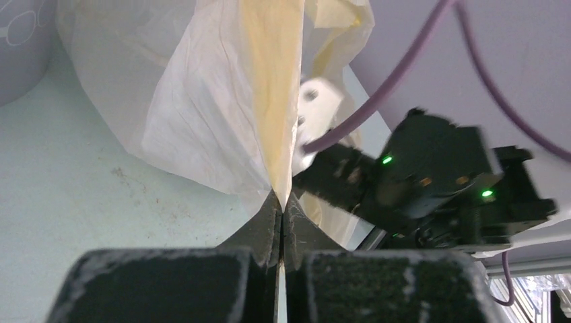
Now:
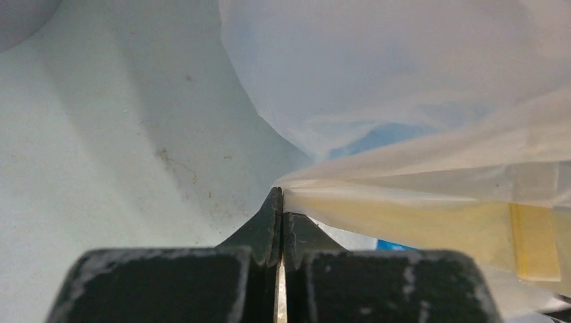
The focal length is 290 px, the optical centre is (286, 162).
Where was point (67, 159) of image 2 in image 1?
[43, 176]
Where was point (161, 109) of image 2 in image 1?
[115, 141]
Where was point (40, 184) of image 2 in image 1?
[22, 194]
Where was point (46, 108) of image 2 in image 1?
[29, 142]
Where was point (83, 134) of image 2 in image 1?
[56, 159]
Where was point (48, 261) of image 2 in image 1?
[25, 252]
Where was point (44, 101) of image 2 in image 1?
[27, 138]
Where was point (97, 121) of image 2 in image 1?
[67, 150]
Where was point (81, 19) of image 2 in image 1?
[56, 87]
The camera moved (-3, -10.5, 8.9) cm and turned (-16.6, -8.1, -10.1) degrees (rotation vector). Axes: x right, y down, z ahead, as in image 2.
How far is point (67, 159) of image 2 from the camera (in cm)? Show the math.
In image 1: (43, 176)
Lens distortion: small
Without the rotation = (43, 176) rotated by (16.6, 8.1, 10.1) degrees = (105, 56)
Shift in y = 56 − 159 = -103 px
Pixels from centre = 56 − 162 = -106 px
Depth = (focal length × move down − pixels from centre × move ahead) / shift = (290 × (-10.5) − (-106) × 8.9) / (-103) = (-3045 − (-943.4)) / (-103) = -2101.6 / (-103) = 20.4 cm
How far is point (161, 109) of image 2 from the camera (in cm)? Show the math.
In image 1: (115, 141)
Lens distortion: small
Without the rotation = (115, 141) rotated by (16.6, 8.1, 10.1) degrees = (169, 30)
Shift in y = 30 − 109 = -79 px
Pixels from centre = 30 − 162 = -132 px
Depth = (focal length × move down − pixels from centre × move ahead) / shift = (290 × (-10.5) − (-132) × 8.9) / (-79) = (-3045 − (-1174.8)) / (-79) = -1870.2 / (-79) = 23.7 cm
